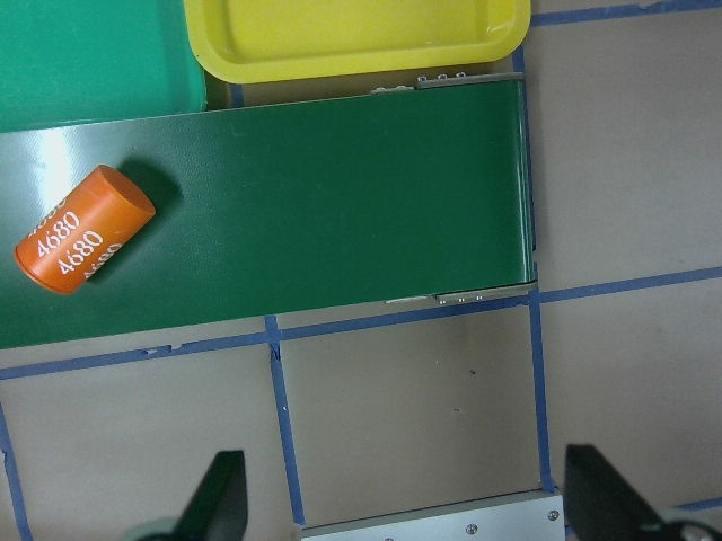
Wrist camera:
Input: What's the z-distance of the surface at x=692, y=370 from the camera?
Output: 0.500 m
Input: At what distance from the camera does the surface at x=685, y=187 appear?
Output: 0.471 m
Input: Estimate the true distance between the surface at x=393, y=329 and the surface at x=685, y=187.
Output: 0.293 m
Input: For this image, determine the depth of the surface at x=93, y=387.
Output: 0.453 m
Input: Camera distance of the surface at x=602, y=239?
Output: 0.472 m
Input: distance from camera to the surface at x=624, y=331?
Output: 0.488 m
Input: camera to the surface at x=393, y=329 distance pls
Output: 0.467 m
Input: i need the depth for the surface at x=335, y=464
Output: 0.483 m
